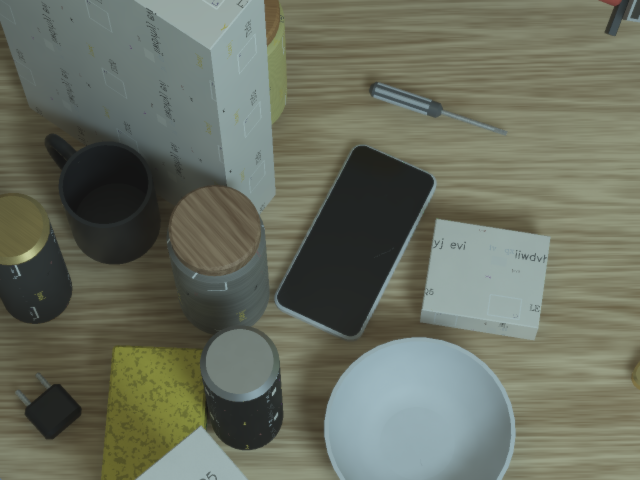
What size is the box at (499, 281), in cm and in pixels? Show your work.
Physical size ≈ 8.5 cm
Edge pixels: (428, 270), (543, 288)
Size in the image = √((543 - 428)² + (288 - 270)²) = 116 px
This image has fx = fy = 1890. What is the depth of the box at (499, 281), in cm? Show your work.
Depth = focal length × physical size / size in the image = 1890 × 8.5 / 116 = 138.5 cm
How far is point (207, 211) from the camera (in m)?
1.28
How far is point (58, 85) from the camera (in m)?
1.37
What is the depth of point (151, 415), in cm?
134.6
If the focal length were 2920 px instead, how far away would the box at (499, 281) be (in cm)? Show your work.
Depth = focal length × physical size / size in the image = 2920 × 8.5 / 116 = 214.0 cm
